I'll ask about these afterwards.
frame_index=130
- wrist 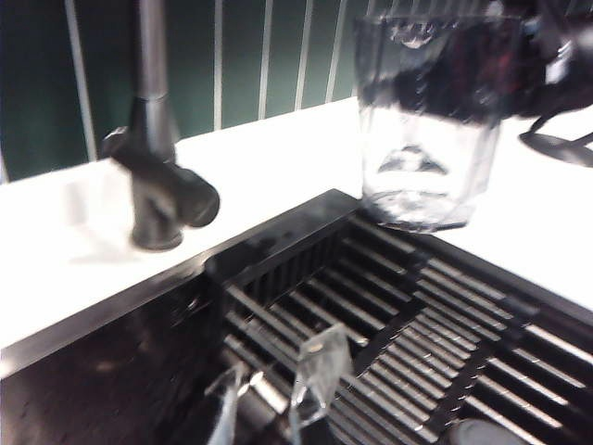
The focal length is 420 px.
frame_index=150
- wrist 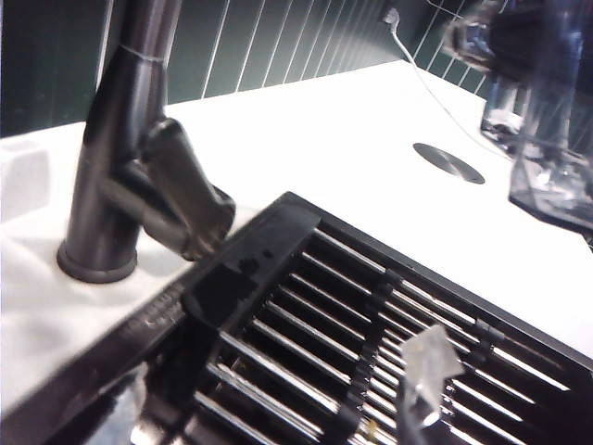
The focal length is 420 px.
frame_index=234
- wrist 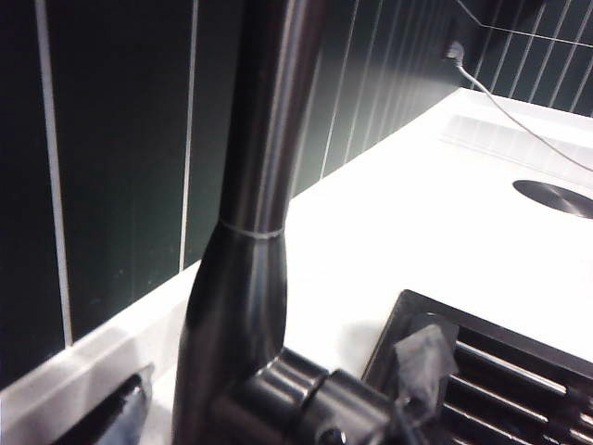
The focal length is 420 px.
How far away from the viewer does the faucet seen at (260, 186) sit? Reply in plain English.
From the lens, the faucet seen at (260, 186) is about 13.2 centimeters away.
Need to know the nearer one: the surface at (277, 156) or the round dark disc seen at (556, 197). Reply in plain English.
Measured from the camera, the closer of the surface at (277, 156) and the round dark disc seen at (556, 197) is the surface at (277, 156).
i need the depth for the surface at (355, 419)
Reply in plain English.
The distance between the camera and the surface at (355, 419) comes out to 14.1 centimeters.
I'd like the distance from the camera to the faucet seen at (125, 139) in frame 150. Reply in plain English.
From where the picture was taken, the faucet seen at (125, 139) in frame 150 is about 22.4 centimeters away.
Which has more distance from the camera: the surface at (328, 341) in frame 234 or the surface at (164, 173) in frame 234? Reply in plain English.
Between the surface at (164, 173) in frame 234 and the surface at (328, 341) in frame 234, the more distant from the lens is the surface at (328, 341) in frame 234.
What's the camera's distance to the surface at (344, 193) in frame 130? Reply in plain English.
The camera is separated from the surface at (344, 193) in frame 130 by 53.6 centimeters.
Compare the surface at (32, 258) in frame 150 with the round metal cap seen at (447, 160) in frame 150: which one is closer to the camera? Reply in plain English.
Comparing how far the surface at (32, 258) in frame 150 and the round metal cap seen at (447, 160) in frame 150 are from the camera, the nearer is the surface at (32, 258) in frame 150.
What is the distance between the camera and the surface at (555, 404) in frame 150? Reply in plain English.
The distance between the camera and the surface at (555, 404) in frame 150 comes out to 41.7 centimeters.
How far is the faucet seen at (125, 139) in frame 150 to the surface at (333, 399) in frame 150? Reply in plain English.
The estimated distance from the surface at (333, 399) in frame 150 to the faucet seen at (125, 139) in frame 150 is 26.6 centimeters.
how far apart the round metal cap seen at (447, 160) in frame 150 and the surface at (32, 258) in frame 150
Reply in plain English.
The Euclidean distance from the round metal cap seen at (447, 160) in frame 150 to the surface at (32, 258) in frame 150 measures 83.6 centimeters.
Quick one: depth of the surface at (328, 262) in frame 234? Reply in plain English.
The camera is separated from the surface at (328, 262) in frame 234 by 41.8 centimeters.
